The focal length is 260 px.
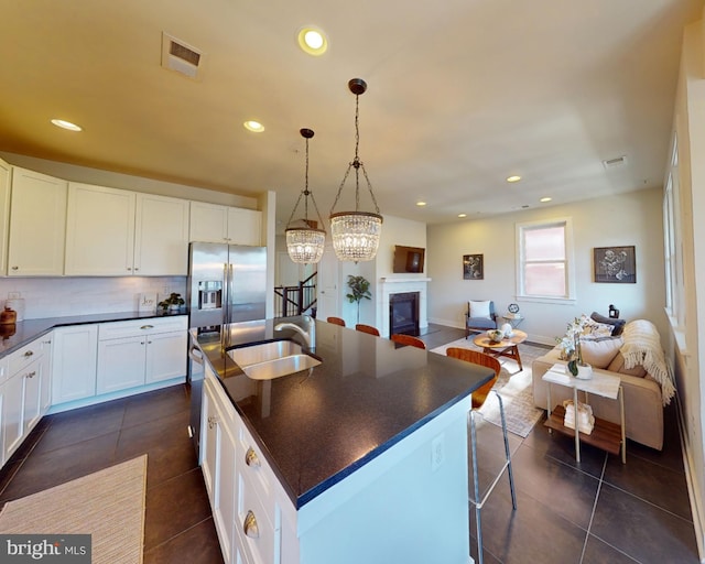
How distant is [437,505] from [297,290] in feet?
19.7

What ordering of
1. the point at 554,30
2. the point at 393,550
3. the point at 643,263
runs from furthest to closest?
the point at 643,263
the point at 554,30
the point at 393,550

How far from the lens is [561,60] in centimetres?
158

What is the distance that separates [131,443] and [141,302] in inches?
73.1

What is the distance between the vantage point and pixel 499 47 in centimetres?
150

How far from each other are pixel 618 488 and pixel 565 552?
29.7 inches

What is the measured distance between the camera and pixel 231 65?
63.4 inches

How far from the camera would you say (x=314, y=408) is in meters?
0.99

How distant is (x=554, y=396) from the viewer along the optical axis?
2.49 meters

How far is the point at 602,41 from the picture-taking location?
146 cm

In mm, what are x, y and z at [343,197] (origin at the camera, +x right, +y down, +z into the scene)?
(-157, -1414, 4328)

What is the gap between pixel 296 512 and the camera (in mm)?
625

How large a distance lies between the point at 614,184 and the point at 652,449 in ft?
11.8

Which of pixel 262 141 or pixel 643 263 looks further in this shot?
pixel 643 263

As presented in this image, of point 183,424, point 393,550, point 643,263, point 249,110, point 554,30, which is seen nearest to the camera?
point 393,550

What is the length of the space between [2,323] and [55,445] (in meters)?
1.26

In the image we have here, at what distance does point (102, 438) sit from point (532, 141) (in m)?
4.81

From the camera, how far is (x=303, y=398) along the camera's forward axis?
1.08 metres

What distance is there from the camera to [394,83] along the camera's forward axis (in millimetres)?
1760

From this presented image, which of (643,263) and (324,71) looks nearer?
(324,71)

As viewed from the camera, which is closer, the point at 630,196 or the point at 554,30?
the point at 554,30

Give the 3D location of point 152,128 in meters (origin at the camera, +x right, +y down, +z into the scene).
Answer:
(-1.77, -1.36, 2.28)

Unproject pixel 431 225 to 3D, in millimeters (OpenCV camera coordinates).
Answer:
(2129, -1533, 6973)
